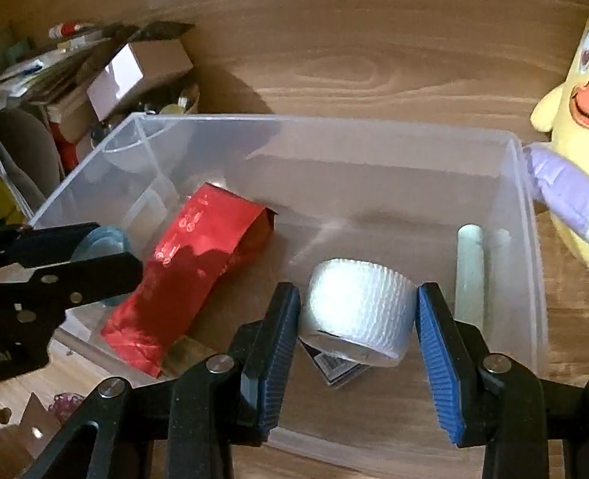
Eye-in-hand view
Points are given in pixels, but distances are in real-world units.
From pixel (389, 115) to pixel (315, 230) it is 12.3 cm.
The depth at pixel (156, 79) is 27.4 cm.
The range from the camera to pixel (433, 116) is 27.4 cm.
